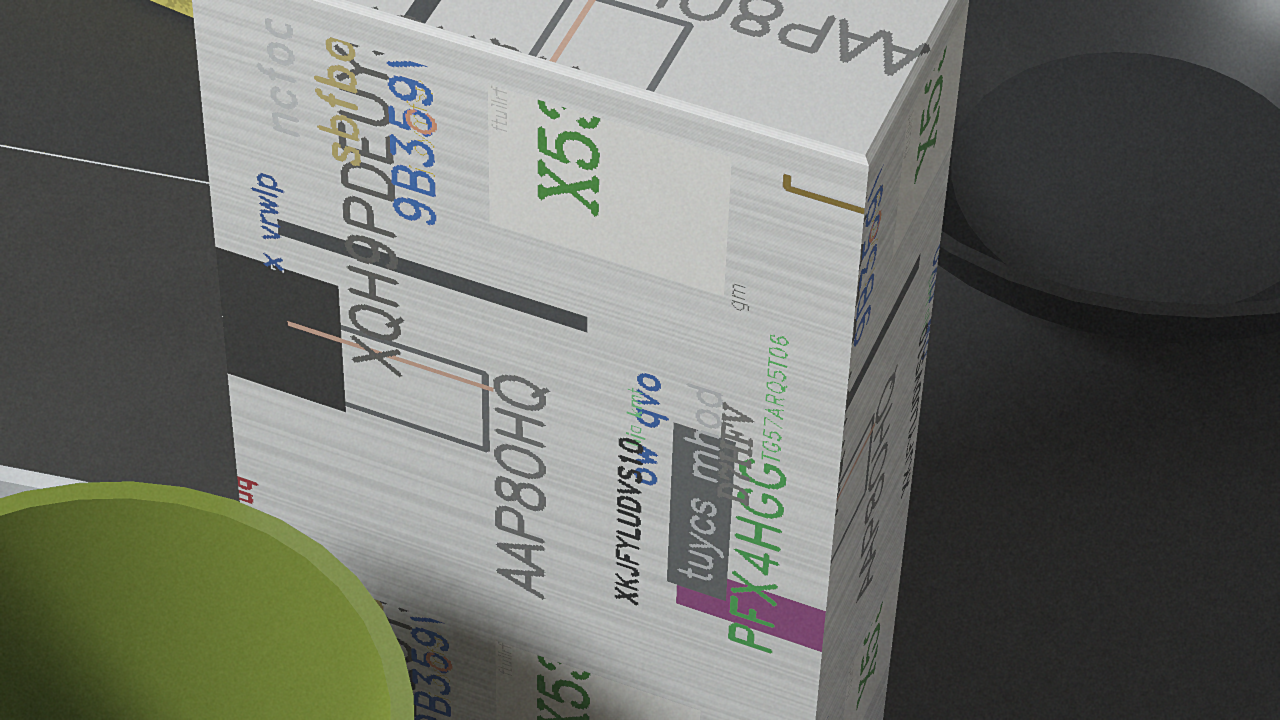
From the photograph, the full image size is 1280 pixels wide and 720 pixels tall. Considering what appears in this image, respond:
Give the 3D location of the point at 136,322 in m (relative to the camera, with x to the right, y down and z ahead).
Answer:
(-0.087, -0.006, 0.606)

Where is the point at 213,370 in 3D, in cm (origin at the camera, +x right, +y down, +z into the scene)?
(-7.3, 0.2, 59.8)

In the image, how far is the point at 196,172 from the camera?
0.643 m

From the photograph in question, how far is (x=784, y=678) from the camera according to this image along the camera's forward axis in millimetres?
485

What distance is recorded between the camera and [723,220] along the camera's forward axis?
42.6cm

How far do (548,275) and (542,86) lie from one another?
0.032 meters

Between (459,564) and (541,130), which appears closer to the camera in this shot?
(541,130)

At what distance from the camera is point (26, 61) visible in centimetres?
66.2

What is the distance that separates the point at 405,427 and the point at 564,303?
4.2cm

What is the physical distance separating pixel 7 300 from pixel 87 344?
0.018m

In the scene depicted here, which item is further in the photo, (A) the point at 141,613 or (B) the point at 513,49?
(A) the point at 141,613

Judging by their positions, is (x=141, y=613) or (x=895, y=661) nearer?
(x=141, y=613)

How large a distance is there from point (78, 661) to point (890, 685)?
14.2 centimetres

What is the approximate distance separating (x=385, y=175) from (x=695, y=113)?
1.93 inches

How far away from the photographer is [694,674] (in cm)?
49.2

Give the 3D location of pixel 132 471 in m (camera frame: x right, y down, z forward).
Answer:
(-0.084, 0.019, 0.583)

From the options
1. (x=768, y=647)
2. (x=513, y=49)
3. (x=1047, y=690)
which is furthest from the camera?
(x=1047, y=690)

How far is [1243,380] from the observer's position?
613 mm

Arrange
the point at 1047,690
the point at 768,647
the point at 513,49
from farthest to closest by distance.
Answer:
the point at 1047,690, the point at 768,647, the point at 513,49

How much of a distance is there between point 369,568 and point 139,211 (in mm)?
140

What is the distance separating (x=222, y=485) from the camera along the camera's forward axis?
1.906 feet

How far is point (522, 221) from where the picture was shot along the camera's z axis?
1.446ft

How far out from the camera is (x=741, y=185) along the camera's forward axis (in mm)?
421
